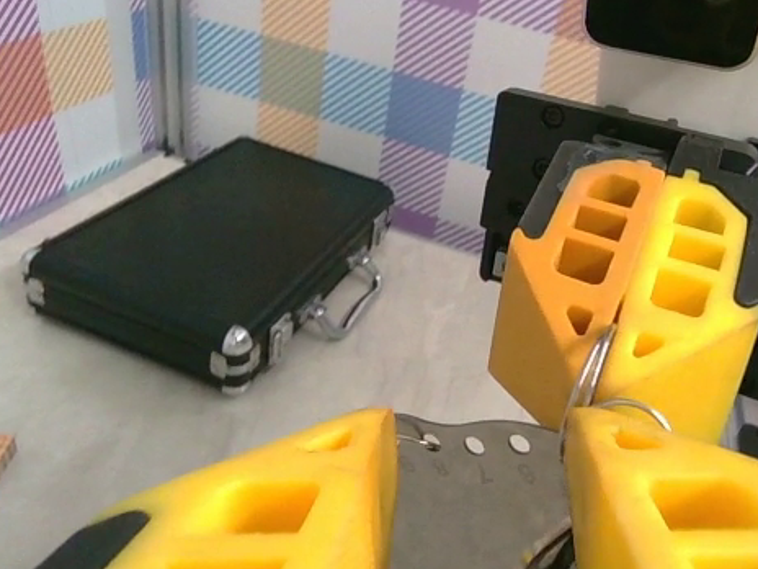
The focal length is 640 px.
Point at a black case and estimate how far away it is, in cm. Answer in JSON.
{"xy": [200, 273], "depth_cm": 52.9}
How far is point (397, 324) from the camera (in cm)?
62.2
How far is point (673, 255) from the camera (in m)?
0.13
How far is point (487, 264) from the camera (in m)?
0.21
